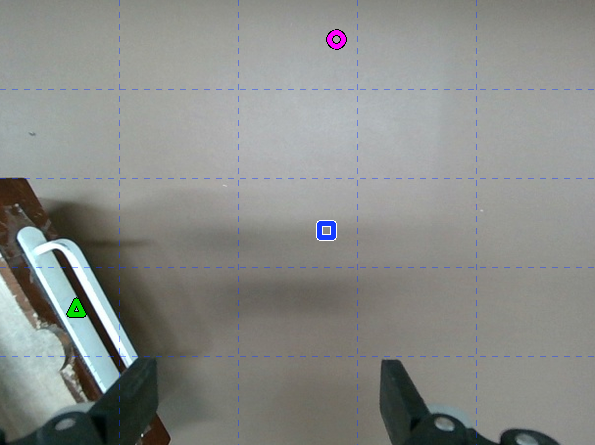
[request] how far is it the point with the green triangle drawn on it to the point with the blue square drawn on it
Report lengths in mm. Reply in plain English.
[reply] 299 mm
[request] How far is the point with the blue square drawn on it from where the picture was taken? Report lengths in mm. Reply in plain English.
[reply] Roughly 503 mm from the viewpoint.
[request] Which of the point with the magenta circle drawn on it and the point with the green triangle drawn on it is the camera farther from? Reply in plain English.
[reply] The farther one is the point with the magenta circle drawn on it.
